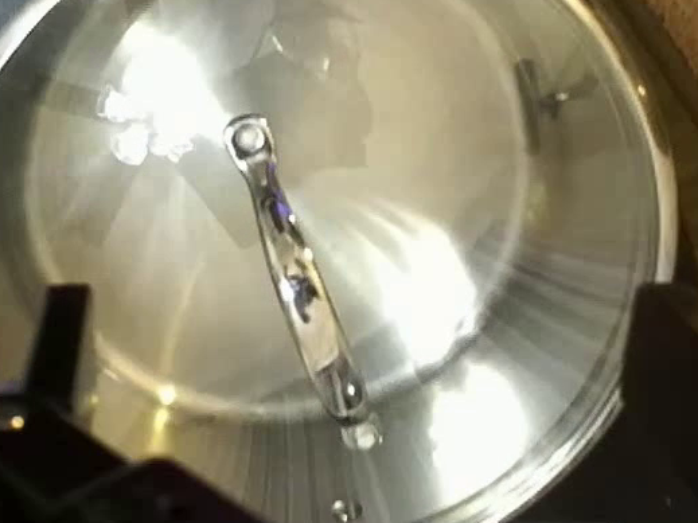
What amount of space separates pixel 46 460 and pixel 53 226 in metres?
0.344

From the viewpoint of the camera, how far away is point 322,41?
42.3 centimetres

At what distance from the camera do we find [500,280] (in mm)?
461

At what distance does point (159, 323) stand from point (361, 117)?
0.132m

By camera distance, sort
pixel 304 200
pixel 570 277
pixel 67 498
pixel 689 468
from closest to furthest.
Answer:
1. pixel 67 498
2. pixel 689 468
3. pixel 570 277
4. pixel 304 200

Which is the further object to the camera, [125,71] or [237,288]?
[237,288]

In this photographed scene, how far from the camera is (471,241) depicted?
0.459m

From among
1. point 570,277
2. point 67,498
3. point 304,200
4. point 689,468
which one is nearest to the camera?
point 67,498

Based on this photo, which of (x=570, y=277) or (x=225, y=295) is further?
(x=225, y=295)

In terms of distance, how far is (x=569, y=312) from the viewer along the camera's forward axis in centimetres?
40.9

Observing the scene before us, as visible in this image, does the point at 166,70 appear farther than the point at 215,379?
No

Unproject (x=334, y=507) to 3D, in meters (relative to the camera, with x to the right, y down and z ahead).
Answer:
(-0.007, 0.102, 0.419)

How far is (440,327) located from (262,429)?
95 millimetres

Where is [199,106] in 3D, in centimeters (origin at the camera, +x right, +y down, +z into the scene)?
(-6.6, -6.8, 42.8)

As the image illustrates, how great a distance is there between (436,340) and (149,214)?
0.145m

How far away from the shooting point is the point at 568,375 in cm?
39.3

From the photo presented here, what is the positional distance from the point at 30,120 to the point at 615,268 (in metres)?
0.245

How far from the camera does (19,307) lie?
1.347 ft

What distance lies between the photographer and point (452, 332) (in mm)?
470

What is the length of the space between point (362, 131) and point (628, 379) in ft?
0.927

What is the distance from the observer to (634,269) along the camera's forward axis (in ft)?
1.204

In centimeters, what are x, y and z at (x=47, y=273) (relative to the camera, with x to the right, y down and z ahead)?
(-13.6, 0.6, 43.4)

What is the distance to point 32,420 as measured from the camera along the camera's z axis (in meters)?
0.112
